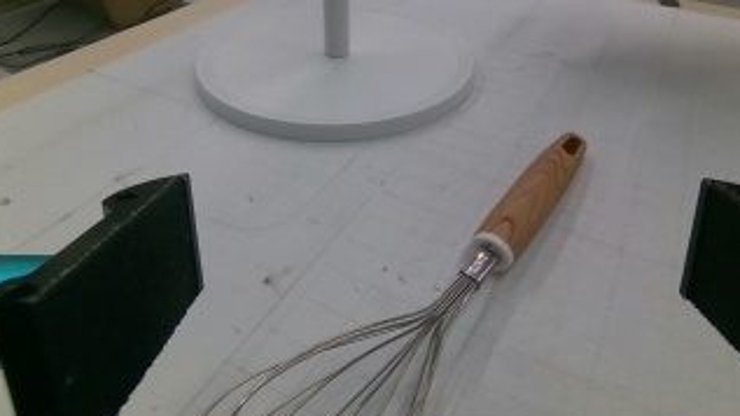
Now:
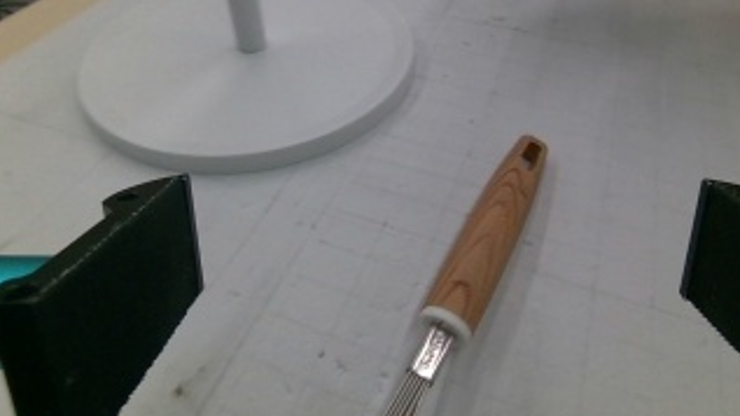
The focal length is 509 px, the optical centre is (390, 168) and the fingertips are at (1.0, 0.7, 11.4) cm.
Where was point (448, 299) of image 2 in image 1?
[496, 228]
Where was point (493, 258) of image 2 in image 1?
[536, 207]
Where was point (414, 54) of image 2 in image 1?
[473, 72]
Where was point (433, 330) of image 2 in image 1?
[481, 253]
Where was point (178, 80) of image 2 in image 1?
[276, 72]
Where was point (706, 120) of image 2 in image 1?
[734, 141]
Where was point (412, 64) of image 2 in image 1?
[471, 77]
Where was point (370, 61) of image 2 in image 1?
[436, 71]
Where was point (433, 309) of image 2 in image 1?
[482, 234]
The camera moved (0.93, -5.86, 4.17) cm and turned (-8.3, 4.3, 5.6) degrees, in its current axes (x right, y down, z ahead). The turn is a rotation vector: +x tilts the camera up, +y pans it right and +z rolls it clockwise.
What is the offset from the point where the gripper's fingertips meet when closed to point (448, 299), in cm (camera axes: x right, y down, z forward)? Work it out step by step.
Same point in image 1: (496, 228)
Lens distortion: small
Without the rotation = (496, 228) rotated by (8.3, -4.3, -5.6) degrees = (458, 145)
Parallax in y = 145 - 299 = -154 px
Pixels from centre = 145 - 168 = -23 px
Depth = (focal length * move down - pixels from centre * move ahead) / parallax = (509 * (-5.86) - (-23) * 4.17) / (-154) = (-2982.74 - (-95.91)) / (-154) = -2886.83 / (-154) = 18.7 cm
Right of the camera = (x - centre x) * depth / focal length = (448 - 390) * 18.7 / 509 = 2.1 cm
Down from the camera = (y - centre y) * depth / focal length = (299 - 168) * 18.7 / 509 = 4.8 cm
From the fingertips = (right, down, depth) - fingertips = (2.1, 4.8, 18.7) - (1.0, 0.7, 11.4) = (1.1, 4.1, 7.3) cm
Between the fingers? no
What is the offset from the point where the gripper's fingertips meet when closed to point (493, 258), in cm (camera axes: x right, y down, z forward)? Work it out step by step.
Same point in image 1: (536, 207)
Lens distortion: small
Without the rotation = (536, 207) rotated by (8.3, -4.3, -5.6) degrees = (495, 121)
Parallax in y = 121 - 258 = -137 px
Pixels from centre = 121 - 168 = -47 px
Depth = (focal length * move down - pixels from centre * move ahead) / parallax = (509 * (-5.86) - (-47) * 4.17) / (-137) = (-2982.74 - (-195.99)) / (-137) = -2786.75 / (-137) = 20.3 cm
Right of the camera = (x - centre x) * depth / focal length = (493 - 390) * 20.3 / 509 = 4.1 cm
Down from the camera = (y - centre y) * depth / focal length = (258 - 168) * 20.3 / 509 = 3.6 cm
From the fingertips = (right, down, depth) - fingertips = (4.1, 3.6, 20.3) - (1.0, 0.7, 11.4) = (3.1, 2.9, 8.9) cm
Between the fingers? no
